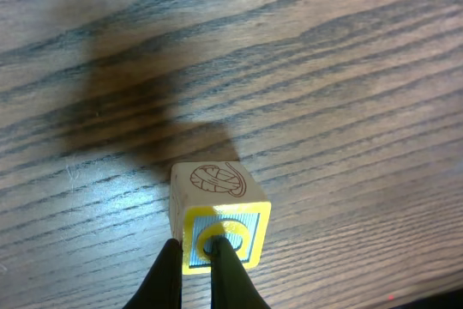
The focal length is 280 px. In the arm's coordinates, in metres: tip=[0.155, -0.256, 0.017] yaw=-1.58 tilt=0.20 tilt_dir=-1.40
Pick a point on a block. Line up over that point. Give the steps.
Block: pixel (219, 204)
Going straight down, the gripper lands at: (190, 253)
Offset right in the image ≈ 0.009 m
Offset up in the image ≈ 0.020 m
Image right, in the arm's axes = (cos(yaw), sin(yaw)) = (cos(-1.58), sin(-1.58)) = (-0.009, -1.000)
Image up, in the arm's axes = (-sin(yaw), cos(yaw)) = (1.000, -0.009)
Move = offset right * image right + offset up * image up = 0.009 * (-0.009, -1.000) + 0.020 * (1.000, -0.009) = (0.020, -0.009) m
Target = tip + move = (0.155, -0.256) + (0.020, -0.009) = (0.175, -0.265) m
Length of the move = sqrt(0.020^2 + (-0.009)^2) = 0.022 m
Lined up already (within 0.02 m)? 0.022 >= 0.02, so no
